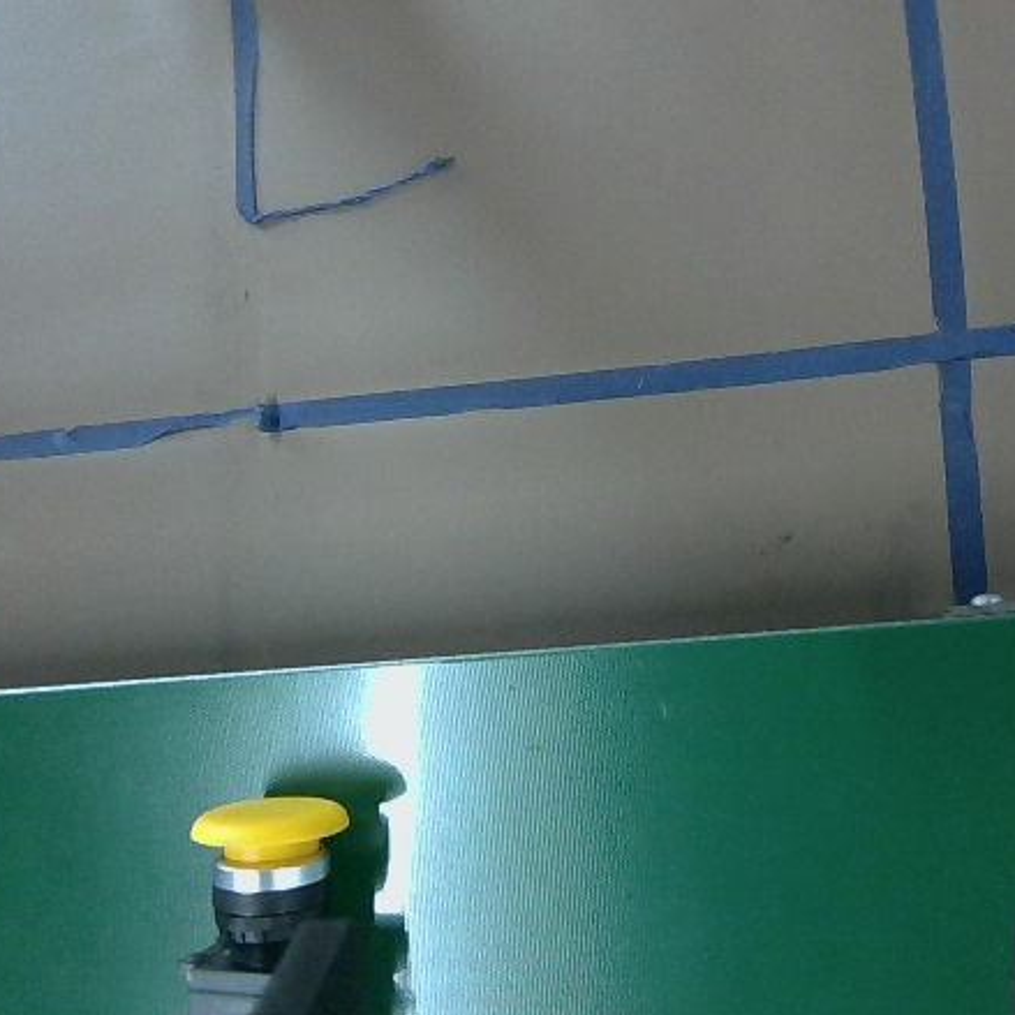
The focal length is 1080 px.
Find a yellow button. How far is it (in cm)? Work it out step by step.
Position in the image: (264, 831)
Edges: (190, 832), (334, 832)
Apparent size = 334 - 190 = 144 px
Actual size: about 3.9 cm
Distance from the camera = focal length * actual size / apparent size = 1080 * 3.9 / 144 = 29.2 cm
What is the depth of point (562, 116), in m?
0.37
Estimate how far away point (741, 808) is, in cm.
27.4
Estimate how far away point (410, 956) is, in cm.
29.0
